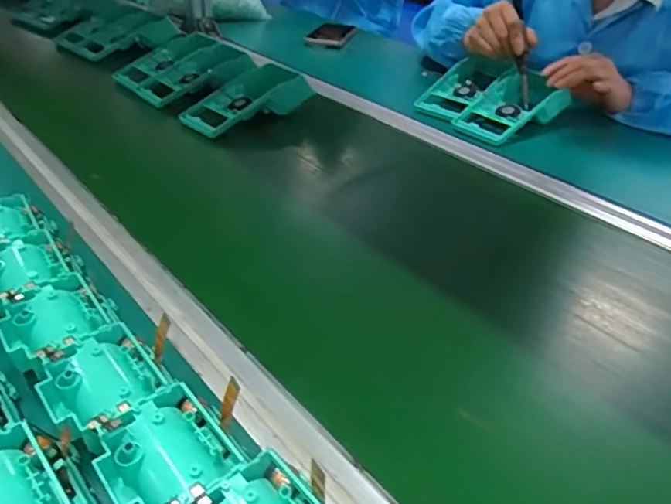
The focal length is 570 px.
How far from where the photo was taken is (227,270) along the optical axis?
1362 mm

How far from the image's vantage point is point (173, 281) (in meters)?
0.49

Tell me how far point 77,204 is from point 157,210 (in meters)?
0.68

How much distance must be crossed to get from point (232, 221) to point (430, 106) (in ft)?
2.12

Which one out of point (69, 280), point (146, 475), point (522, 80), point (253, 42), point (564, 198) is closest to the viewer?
point (146, 475)

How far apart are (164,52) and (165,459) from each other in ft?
2.61

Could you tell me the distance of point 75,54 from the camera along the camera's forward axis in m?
1.00

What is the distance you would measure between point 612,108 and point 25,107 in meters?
0.91

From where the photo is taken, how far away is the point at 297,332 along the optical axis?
1.34 metres

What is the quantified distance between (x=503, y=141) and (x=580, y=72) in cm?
16.1

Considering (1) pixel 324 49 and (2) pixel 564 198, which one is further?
(1) pixel 324 49

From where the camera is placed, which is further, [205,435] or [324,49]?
[324,49]

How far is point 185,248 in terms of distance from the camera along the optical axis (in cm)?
130.7

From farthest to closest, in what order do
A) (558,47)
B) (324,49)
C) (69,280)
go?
1. (324,49)
2. (558,47)
3. (69,280)

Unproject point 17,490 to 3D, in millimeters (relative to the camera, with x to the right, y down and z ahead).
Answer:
(-164, 123, 294)

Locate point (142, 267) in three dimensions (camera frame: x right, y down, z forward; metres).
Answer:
(-0.170, 0.013, 0.503)

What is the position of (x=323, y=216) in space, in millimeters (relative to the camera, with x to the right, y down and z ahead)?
(-27, -80, 1274)

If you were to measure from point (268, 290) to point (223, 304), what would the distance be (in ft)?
0.38

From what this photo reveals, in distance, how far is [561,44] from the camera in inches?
36.87

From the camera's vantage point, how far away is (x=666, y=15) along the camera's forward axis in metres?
0.84

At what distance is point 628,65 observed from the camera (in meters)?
0.87

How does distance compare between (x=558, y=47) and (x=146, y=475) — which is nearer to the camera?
(x=146, y=475)

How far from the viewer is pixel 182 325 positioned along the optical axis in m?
0.44
